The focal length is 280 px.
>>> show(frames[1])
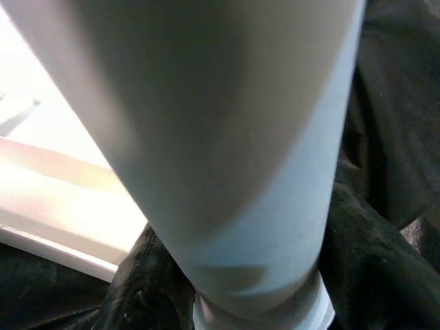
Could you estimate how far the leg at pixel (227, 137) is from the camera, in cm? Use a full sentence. Relative to the camera, the leg at pixel (227, 137) sits at a depth of 4.8 centimeters.
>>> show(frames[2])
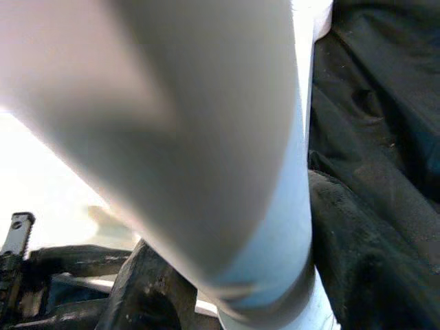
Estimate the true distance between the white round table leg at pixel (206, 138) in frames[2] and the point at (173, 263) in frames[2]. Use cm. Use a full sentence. distance from the white round table leg at pixel (206, 138) in frames[2] to the point at (173, 263) in frames[2] is roughly 3.1 centimeters
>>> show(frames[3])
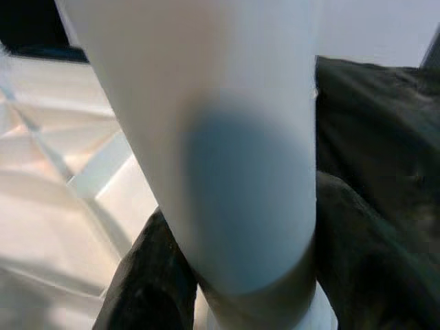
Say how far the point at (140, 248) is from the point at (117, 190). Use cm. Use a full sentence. The direct distance between the point at (140, 248) and the point at (117, 190) works out to 23.7 centimeters.
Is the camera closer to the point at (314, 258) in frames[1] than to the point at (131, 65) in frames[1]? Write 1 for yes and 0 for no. 0
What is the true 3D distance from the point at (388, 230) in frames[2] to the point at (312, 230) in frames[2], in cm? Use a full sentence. The point at (312, 230) in frames[2] lies at a distance from the point at (388, 230) in frames[2] of about 1.5 centimeters.
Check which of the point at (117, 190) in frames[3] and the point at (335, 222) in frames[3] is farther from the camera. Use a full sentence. Of the two, the point at (117, 190) in frames[3] and the point at (335, 222) in frames[3], the farther is the point at (117, 190) in frames[3].
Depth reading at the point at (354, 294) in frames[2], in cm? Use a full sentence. The image puts the point at (354, 294) in frames[2] at a depth of 5.8 centimeters.
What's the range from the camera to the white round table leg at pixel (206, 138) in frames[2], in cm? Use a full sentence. From the look of it, the white round table leg at pixel (206, 138) in frames[2] is 5.0 centimeters from the camera.
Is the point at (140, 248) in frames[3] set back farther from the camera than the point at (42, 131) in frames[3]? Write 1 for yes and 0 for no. 0
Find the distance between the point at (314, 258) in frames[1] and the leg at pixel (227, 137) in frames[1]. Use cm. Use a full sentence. The estimated distance from the leg at pixel (227, 137) in frames[1] to the point at (314, 258) in frames[1] is 3.6 centimeters.
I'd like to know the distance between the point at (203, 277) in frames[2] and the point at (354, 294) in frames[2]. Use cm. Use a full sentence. The 3D distance between the point at (203, 277) in frames[2] and the point at (354, 294) in frames[2] comes to 3.2 centimeters.
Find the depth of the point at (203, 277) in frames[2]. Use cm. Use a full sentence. The distance between the lens and the point at (203, 277) in frames[2] is 6.2 centimeters.
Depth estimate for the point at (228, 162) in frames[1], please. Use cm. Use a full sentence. Relative to the camera, the point at (228, 162) in frames[1] sits at a depth of 5.1 centimeters.
